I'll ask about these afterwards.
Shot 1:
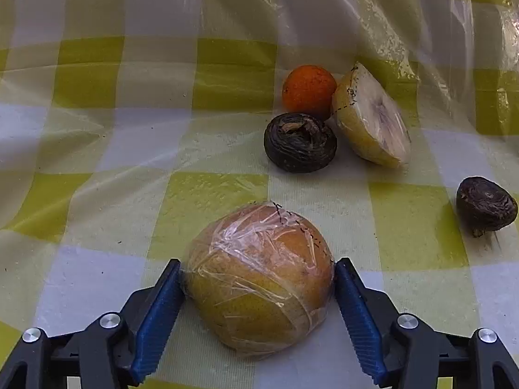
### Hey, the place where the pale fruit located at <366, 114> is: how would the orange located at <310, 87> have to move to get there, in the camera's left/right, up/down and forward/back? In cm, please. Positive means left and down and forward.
(-3, 2, -2)

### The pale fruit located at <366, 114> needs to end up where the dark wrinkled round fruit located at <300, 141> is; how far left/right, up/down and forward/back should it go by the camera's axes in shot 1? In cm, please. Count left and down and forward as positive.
(4, 1, 1)

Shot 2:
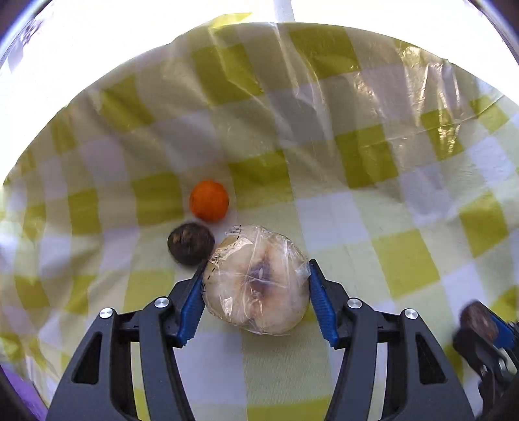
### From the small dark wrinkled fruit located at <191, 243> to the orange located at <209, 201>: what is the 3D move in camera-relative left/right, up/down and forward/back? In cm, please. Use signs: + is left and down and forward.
(-1, -4, 2)

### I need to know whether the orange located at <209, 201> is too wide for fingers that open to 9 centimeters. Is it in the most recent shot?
no

